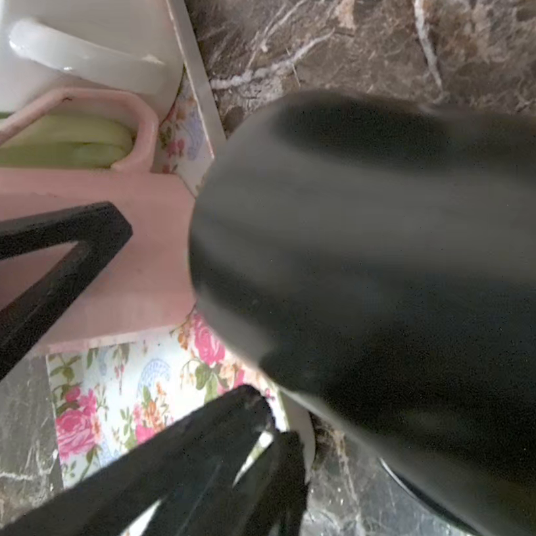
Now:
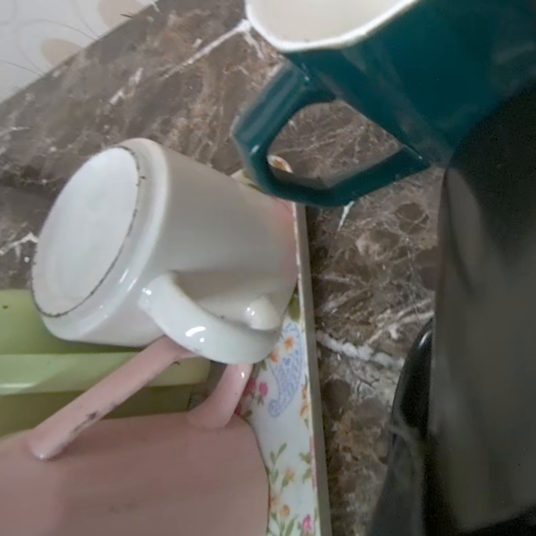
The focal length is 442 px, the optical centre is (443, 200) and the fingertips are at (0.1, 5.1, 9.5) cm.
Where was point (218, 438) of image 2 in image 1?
[145, 179]
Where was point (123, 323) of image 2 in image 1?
[10, 81]
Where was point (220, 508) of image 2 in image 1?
[152, 221]
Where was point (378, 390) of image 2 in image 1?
[262, 98]
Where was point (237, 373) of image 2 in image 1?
[146, 126]
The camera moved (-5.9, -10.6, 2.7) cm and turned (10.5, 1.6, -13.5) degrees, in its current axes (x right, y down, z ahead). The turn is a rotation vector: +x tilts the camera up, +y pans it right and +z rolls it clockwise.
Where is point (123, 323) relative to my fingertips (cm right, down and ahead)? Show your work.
Same point in image 1: (10, 81)
Lens distortion: small
Without the rotation = (10, 81) rotated by (-10.5, -1.6, 13.5) degrees = (38, 67)
Parallax in y = 67 - 323 = -256 px
Pixels from centre = 67 - 200 = -133 px
Depth = (focal length * move down - pixels from centre * move ahead) / parallax = (442 * (-10.6) - (-133) * 2.7) / (-256) = (-4685.2 - (-359.1)) / (-256) = -4326.1 / (-256) = 16.9 cm
Right of the camera ~ -12.3 cm
Down from the camera ~ 4.4 cm
Offset = (right, down, depth) - fingertips = (-12.3, 4.4, 16.9) - (0.1, 5.1, 9.5) = (-12.4, -0.7, 7.4) cm
Would the fingertips close on that exact spot? no
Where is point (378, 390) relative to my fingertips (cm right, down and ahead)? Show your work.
Same point in image 1: (262, 98)
Lens distortion: small, but non-square pixels can throw off triangulation
Depth by eye ~ 19.6 cm
Right of the camera ~ -2.9 cm
Down from the camera ~ 7.9 cm
Offset = (right, down, depth) - fingertips = (-2.9, 7.9, 19.6) - (0.1, 5.1, 9.5) = (-3.0, 2.8, 10.1) cm
Would the fingertips close on that exact spot? no
